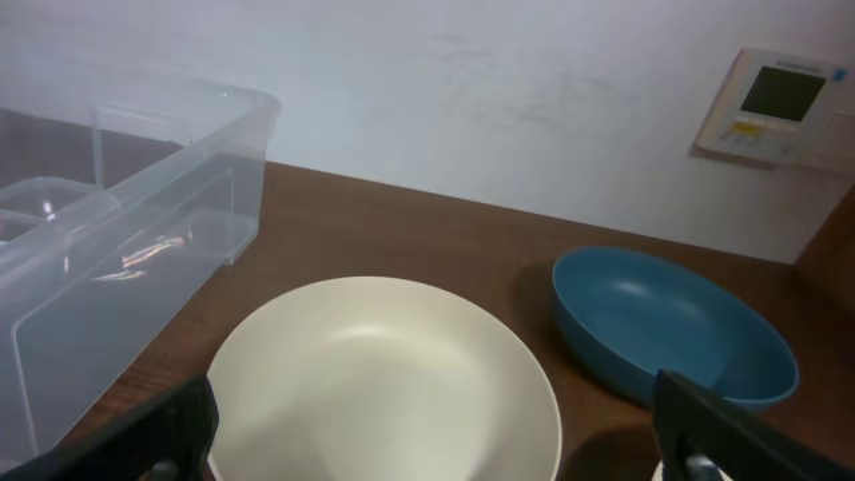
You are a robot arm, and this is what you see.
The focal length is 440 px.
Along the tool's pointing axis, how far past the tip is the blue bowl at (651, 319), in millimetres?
298mm

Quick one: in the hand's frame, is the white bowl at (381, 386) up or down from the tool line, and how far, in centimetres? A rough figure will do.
15cm down

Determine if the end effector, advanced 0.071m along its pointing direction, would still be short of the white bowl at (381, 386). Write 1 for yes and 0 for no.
1

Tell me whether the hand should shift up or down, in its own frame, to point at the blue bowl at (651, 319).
down

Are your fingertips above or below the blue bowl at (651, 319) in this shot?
below

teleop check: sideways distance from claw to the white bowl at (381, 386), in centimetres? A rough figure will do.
3cm to the left

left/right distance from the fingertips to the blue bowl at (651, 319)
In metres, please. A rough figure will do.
0.23m to the right

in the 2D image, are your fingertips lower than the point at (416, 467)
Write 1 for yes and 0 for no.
0

